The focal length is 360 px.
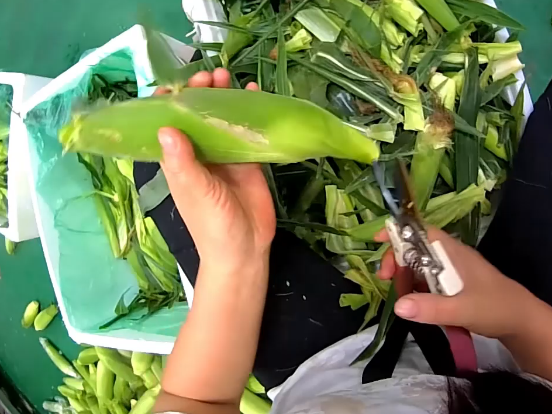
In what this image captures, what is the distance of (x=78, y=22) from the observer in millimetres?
998

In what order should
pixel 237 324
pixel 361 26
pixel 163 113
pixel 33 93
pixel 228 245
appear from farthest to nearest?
pixel 33 93 > pixel 361 26 > pixel 237 324 > pixel 228 245 > pixel 163 113

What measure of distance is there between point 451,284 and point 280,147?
0.162 meters

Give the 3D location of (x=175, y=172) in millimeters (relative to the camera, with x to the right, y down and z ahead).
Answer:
(-65, -22, 229)

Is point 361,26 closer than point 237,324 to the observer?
No

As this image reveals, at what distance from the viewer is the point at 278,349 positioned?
435 mm

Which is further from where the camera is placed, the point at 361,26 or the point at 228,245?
the point at 361,26

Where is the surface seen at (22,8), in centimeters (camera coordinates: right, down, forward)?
(-112.6, -84.8, 111.9)

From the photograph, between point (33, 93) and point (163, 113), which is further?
point (33, 93)

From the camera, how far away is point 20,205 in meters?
0.771

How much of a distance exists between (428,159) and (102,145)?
348mm

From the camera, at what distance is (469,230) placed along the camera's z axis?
0.427 m

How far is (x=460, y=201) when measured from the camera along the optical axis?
0.412 m

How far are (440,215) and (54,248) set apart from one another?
2.655ft

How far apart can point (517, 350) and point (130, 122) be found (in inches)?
13.81

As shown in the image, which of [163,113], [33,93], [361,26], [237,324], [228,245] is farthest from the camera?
[33,93]

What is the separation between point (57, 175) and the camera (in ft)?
2.494

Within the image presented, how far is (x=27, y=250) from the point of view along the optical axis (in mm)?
1363

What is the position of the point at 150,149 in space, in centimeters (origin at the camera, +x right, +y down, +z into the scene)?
(-8.4, -3.7, 22.9)

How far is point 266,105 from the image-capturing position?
0.248 m

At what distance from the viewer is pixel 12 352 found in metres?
1.566

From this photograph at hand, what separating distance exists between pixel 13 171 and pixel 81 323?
0.424 m

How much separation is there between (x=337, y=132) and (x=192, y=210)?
130mm
